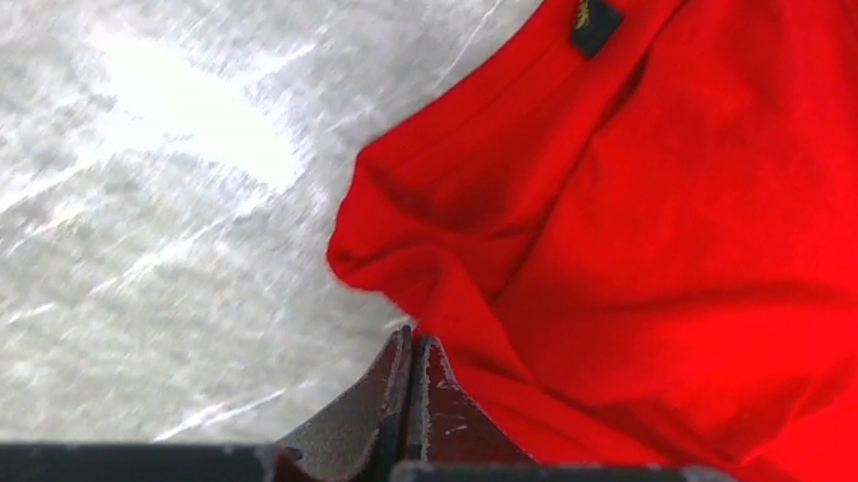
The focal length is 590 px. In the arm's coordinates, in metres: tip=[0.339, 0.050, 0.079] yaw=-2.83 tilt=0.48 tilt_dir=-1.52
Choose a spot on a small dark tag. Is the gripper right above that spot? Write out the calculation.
Small dark tag: pixel (597, 20)
Going straight down, the gripper lands at: (402, 256)
Gap right in the image: about 0.060 m
Gap up in the image: about 0.076 m
Image right, in the arm's axes = (cos(yaw), sin(yaw)) = (cos(-2.83), sin(-2.83)) = (-0.952, -0.307)
Image up, in the arm's axes = (-sin(yaw), cos(yaw)) = (0.307, -0.952)
Move = gap right * image right + gap up * image up = 0.060 * (-0.952, -0.307) + 0.076 * (0.307, -0.952) = (-0.034, -0.091) m
Target = tip + move = (0.339, 0.050) + (-0.034, -0.091) = (0.305, -0.041) m
Distance to move = sqrt((-0.034)^2 + (-0.091)^2) = 0.097 m
Lined up (within 0.02 m)? 0.097 >= 0.02, so no
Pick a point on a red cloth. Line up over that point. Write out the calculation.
Red cloth: pixel (657, 242)
Going straight down, the gripper lands at: (402, 256)
Gap right in the image: about 0.093 m
Gap up in the image: about 0.003 m
Image right, in the arm's axes = (cos(yaw), sin(yaw)) = (cos(-2.83), sin(-2.83)) = (-0.952, -0.307)
Image up, in the arm's axes = (-sin(yaw), cos(yaw)) = (0.307, -0.952)
Move = gap right * image right + gap up * image up = 0.093 * (-0.952, -0.307) + 0.003 * (0.307, -0.952) = (-0.088, -0.031) m
Target = tip + move = (0.339, 0.050) + (-0.088, -0.031) = (0.251, 0.019) m
Distance to move = sqrt((-0.088)^2 + (-0.031)^2) = 0.093 m
Already lined up (within 0.02 m)? 0.093 >= 0.02, so no
